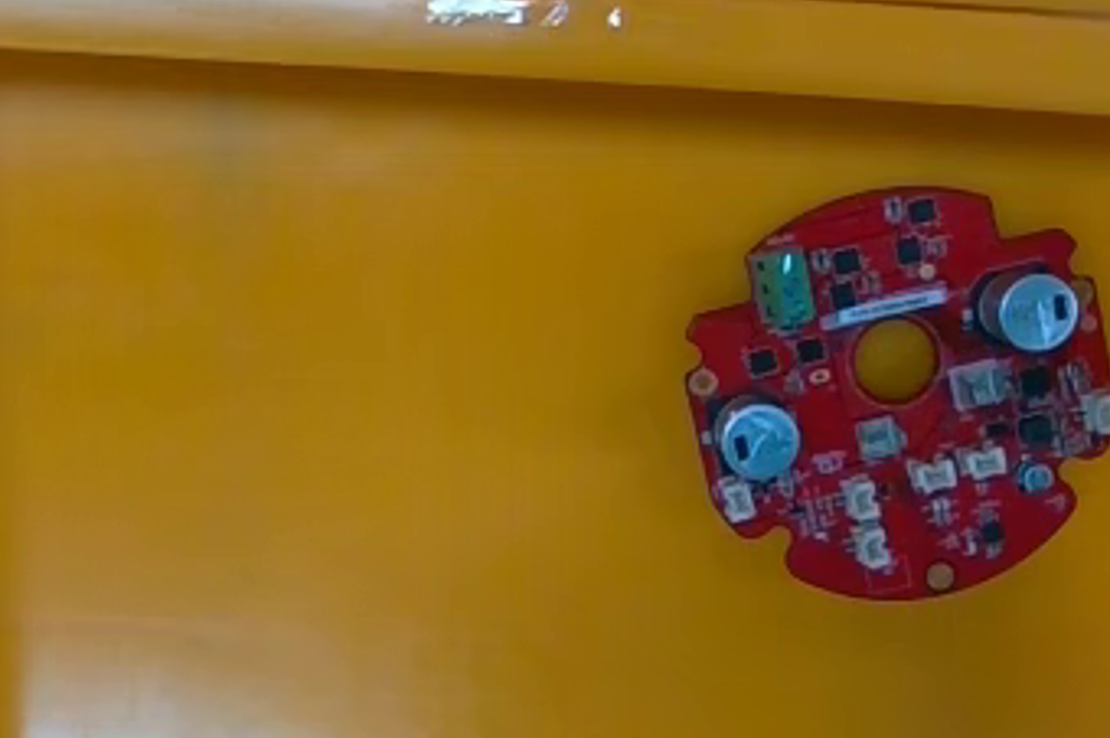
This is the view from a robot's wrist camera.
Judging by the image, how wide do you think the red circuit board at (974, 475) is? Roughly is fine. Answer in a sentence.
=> To grasp the red circuit board at (974, 475), the gripper must open about 9 centimeters.
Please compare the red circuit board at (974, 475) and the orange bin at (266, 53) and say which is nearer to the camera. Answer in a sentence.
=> Depth-wise, of the red circuit board at (974, 475) and the orange bin at (266, 53), the nearer is the orange bin.
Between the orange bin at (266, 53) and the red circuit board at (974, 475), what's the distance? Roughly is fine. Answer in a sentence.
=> Measured point to point, the orange bin at (266, 53) and the red circuit board at (974, 475) are 18 centimeters apart.
